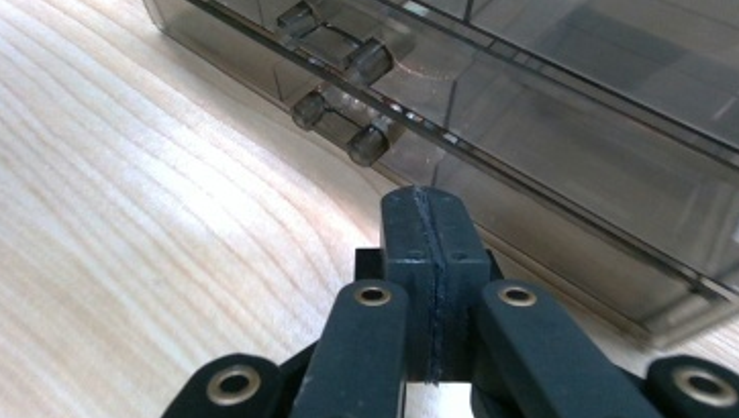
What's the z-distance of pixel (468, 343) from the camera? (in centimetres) Looks like 7.5 cm.
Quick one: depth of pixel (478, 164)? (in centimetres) 12.3 cm.
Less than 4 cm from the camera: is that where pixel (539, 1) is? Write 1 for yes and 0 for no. 0
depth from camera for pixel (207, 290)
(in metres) It's roughly 0.141 m from the lens.
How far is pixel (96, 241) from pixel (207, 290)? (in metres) 0.044 m
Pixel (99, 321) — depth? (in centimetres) The camera is 13.6 cm from pixel (99, 321).
